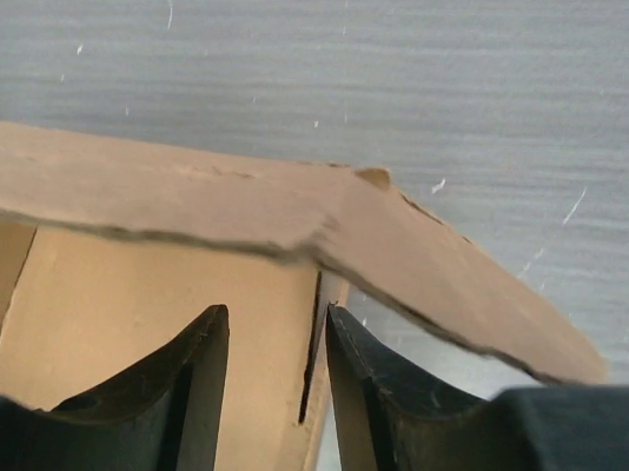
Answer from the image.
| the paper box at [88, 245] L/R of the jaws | left |
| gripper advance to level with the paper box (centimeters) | 15.4 |
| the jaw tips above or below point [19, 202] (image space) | below |
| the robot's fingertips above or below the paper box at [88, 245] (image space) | below |
